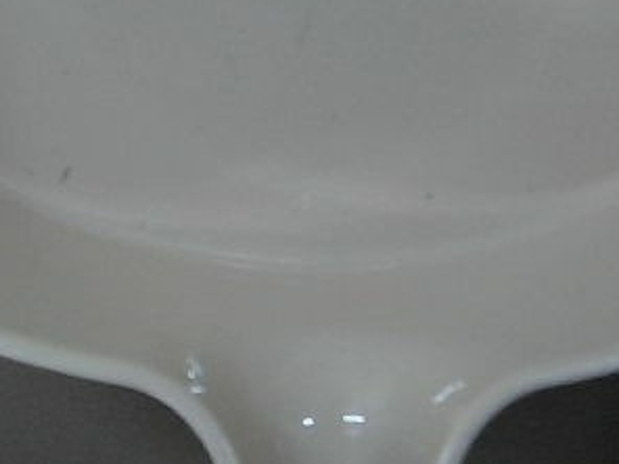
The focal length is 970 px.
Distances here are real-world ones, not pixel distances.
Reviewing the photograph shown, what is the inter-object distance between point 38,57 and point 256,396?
79mm

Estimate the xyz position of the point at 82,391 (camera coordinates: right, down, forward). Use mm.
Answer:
(-45, 32, 192)

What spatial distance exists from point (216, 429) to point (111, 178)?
6.1 cm

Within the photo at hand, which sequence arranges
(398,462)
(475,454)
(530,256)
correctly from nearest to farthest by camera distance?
(398,462), (530,256), (475,454)

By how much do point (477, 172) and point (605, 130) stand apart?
0.96 inches

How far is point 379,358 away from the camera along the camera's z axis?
0.154m

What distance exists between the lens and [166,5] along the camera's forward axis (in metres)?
0.182

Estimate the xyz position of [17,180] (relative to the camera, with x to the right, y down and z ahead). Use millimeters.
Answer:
(-54, -10, 179)

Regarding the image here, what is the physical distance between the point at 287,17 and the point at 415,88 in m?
0.027

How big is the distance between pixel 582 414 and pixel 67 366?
0.106 m

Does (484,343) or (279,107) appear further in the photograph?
(279,107)

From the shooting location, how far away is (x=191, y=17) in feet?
0.597

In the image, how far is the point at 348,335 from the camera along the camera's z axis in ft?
0.515

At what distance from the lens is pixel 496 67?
0.183 metres

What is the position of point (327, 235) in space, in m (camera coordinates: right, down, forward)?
(0.003, 0.001, 0.178)

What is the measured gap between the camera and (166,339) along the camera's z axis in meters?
0.152

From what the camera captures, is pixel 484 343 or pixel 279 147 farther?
pixel 279 147

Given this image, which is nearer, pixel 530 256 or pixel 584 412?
pixel 530 256

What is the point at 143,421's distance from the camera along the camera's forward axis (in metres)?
0.193

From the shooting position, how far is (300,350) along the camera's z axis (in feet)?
0.507

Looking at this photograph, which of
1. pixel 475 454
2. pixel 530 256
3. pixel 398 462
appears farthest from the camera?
pixel 475 454

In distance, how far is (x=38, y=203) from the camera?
0.582 ft
